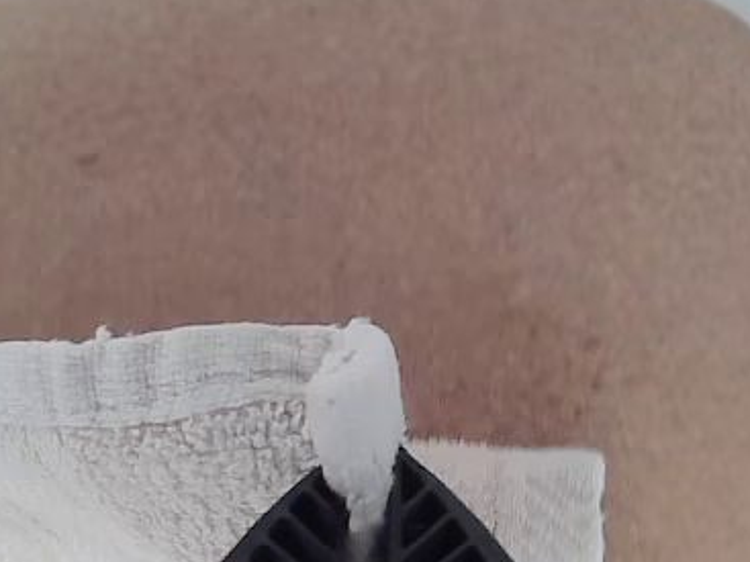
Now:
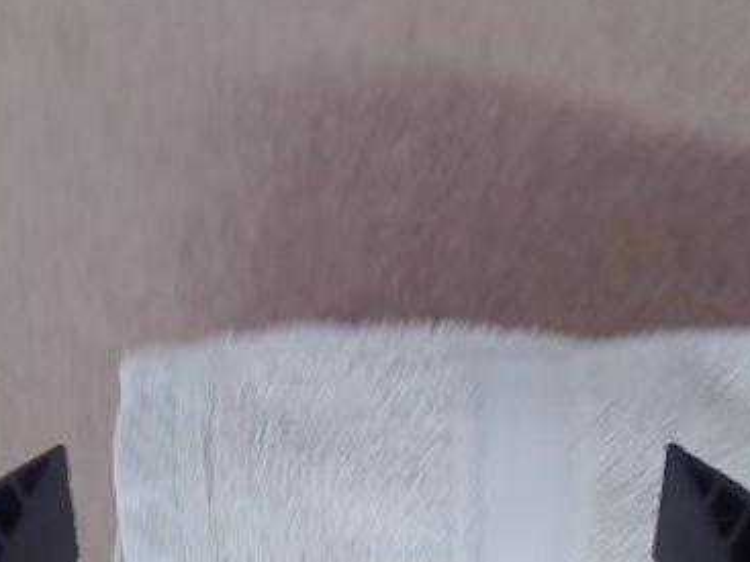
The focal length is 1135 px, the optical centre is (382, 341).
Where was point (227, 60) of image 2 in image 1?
out of view
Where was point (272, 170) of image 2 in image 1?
out of view
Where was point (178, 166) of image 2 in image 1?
out of view
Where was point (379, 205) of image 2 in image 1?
out of view
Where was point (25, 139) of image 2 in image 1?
out of view
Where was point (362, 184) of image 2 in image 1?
out of view
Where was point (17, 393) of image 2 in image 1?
out of view
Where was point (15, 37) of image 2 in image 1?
out of view
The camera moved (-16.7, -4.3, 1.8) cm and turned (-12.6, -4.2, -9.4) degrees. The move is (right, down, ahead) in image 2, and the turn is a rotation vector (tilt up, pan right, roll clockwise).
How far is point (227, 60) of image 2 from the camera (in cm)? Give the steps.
Same point in image 1: out of view, so can't triangulate
Depth ≈ 25.0 cm
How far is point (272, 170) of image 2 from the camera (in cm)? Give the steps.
Same point in image 1: out of view, so can't triangulate
Depth ≈ 24.9 cm
